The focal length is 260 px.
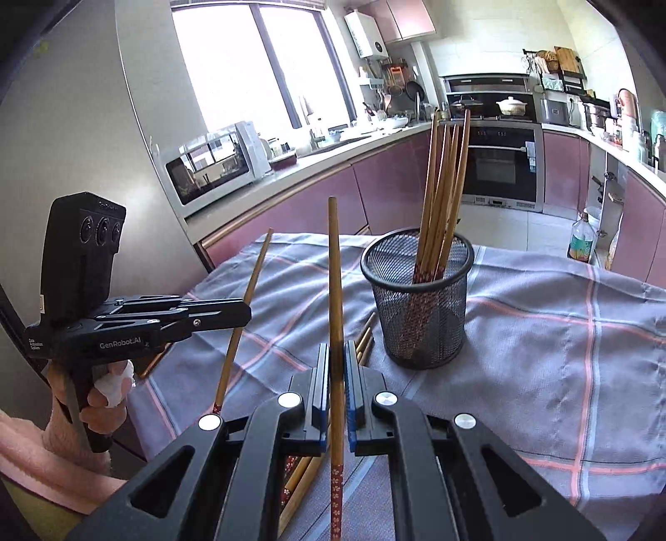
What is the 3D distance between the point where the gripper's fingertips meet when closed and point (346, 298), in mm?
194

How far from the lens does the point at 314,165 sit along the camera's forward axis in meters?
0.862

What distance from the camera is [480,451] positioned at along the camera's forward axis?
51mm

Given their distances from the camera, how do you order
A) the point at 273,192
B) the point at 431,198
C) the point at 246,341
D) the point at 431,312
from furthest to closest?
the point at 273,192 → the point at 246,341 → the point at 431,198 → the point at 431,312

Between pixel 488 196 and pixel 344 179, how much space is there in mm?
1660

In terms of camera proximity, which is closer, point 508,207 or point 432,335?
point 432,335

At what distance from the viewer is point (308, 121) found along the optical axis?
1375 millimetres

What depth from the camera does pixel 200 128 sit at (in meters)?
0.977

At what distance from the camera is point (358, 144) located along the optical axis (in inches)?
43.04

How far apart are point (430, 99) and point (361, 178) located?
6.234 ft

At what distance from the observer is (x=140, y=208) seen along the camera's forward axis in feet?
1.340

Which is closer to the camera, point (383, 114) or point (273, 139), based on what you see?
point (273, 139)

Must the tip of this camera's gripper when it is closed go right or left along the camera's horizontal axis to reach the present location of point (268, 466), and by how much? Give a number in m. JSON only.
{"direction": "left", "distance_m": 0.018}

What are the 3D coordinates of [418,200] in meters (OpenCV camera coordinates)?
(0.595, -0.614, 1.660)

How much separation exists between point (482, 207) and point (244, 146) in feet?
6.738

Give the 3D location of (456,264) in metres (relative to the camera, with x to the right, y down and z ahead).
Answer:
(0.096, -0.018, 0.185)

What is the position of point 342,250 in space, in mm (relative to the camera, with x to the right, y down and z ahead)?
(13, -60, 407)

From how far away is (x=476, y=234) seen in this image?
1656 millimetres

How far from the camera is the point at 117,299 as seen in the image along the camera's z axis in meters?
0.152

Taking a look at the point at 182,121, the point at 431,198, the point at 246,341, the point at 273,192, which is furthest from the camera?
the point at 182,121

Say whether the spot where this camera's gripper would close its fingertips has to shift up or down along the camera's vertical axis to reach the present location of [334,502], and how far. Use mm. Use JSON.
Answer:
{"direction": "down", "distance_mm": 60}

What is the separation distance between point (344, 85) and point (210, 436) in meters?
2.560

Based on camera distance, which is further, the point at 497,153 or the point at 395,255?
the point at 497,153

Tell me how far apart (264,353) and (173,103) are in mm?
1313

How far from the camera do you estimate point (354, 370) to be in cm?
9.7

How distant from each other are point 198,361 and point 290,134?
4.900 feet

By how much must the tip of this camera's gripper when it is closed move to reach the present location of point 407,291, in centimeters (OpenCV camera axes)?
(4.6, -3.4, 3.2)
